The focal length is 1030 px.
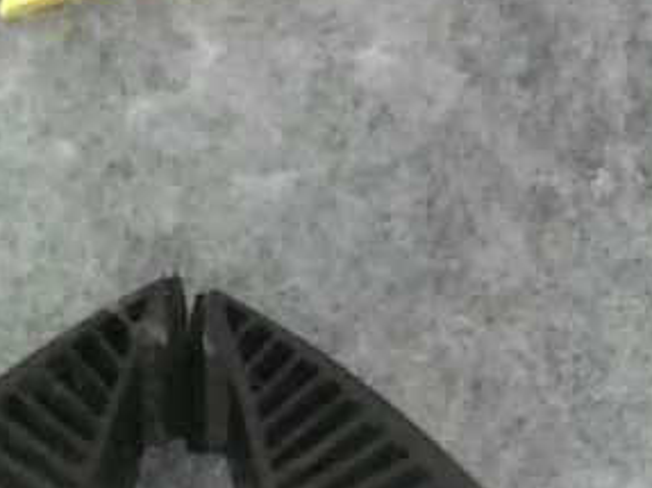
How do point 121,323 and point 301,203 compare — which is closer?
point 121,323

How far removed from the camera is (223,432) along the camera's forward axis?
0.118m

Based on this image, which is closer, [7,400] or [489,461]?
[7,400]

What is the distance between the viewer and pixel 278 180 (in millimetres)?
138

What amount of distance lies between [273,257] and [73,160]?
0.098ft

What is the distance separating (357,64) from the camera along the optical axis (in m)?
0.141

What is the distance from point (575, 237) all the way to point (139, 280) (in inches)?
2.52

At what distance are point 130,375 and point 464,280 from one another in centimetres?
5.7

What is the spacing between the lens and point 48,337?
0.129m

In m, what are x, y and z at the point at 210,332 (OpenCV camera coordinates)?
(-0.013, 0.010, 0.118)

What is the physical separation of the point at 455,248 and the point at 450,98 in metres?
0.021

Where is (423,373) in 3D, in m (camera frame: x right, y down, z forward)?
(0.013, 0.018, 0.148)

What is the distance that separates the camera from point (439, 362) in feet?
0.488

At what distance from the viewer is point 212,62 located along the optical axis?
134 mm

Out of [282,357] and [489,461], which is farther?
[489,461]

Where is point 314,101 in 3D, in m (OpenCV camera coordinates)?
(-0.001, -0.019, 0.139)

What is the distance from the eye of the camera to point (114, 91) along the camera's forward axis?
13.0 centimetres

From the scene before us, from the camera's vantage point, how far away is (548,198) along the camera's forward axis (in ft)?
0.499

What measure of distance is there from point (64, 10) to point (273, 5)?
0.028 metres

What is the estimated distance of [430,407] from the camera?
0.149 metres

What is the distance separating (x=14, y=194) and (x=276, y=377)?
0.042 m
